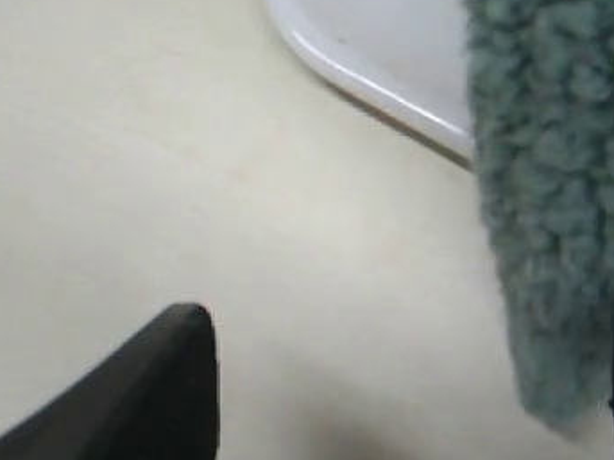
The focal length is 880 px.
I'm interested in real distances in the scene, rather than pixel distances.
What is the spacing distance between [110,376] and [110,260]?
9.2 cm

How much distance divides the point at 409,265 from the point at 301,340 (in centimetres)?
2.5

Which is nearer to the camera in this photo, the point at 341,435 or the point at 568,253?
the point at 568,253

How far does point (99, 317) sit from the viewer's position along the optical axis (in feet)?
0.607

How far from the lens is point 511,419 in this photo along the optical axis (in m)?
0.163

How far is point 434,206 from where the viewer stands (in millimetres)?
174

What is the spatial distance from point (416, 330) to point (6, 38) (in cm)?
11.3

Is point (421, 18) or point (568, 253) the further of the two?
point (421, 18)

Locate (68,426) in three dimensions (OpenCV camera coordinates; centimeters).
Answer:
(-2.2, 1.8, 8.8)

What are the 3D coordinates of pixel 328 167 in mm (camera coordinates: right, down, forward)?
(4, -13, 180)

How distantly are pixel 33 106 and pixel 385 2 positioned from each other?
80 millimetres

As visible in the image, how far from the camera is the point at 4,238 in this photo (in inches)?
7.60

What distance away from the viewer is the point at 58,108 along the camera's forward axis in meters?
0.196

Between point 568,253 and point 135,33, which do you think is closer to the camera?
point 568,253

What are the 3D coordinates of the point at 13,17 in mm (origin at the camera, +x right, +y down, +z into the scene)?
(-66, -48, 203)

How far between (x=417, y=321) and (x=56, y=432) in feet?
0.310

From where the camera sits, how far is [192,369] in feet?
0.362

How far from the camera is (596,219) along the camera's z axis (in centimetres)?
10.9

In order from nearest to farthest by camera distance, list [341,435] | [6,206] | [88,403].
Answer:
[88,403], [341,435], [6,206]

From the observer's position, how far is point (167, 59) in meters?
0.193

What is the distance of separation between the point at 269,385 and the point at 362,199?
4.0cm

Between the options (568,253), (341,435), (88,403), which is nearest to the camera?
(88,403)

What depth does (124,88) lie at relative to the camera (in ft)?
0.635
